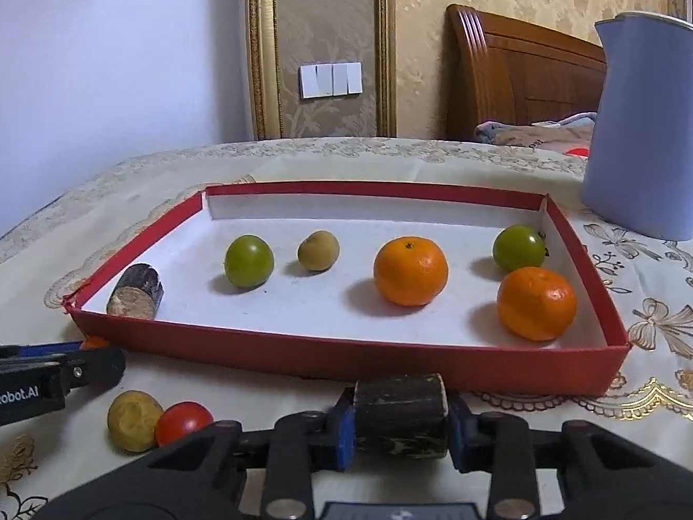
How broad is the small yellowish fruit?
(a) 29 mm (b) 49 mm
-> (a) 29 mm
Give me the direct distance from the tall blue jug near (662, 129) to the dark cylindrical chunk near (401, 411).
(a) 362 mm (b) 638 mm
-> (a) 362 mm
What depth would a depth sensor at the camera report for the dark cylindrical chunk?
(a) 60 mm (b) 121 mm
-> (b) 121 mm
